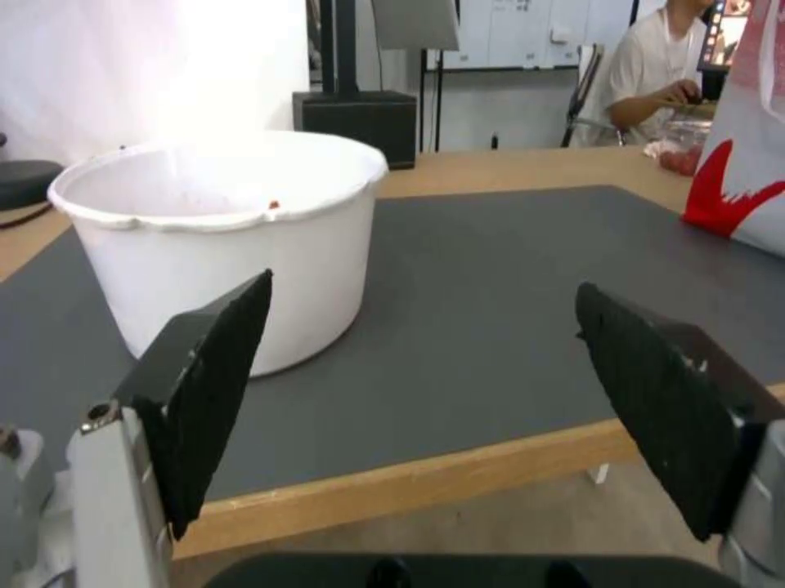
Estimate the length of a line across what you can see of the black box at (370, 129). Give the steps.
Real span ≈ 20.9 cm
Edges: (295, 129), (415, 129)
Span in the image = 415 − 295 = 120 px
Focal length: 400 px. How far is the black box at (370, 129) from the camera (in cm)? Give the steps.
Depth = focal length × real span / span in the image = 400 × 20.9 / 120 = 69.7 cm
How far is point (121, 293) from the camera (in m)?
0.258
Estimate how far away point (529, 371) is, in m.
0.287
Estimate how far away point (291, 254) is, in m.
0.253
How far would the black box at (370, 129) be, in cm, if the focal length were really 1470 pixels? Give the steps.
Depth = focal length × real span / span in the image = 1470 × 20.9 / 120 = 256.0 cm
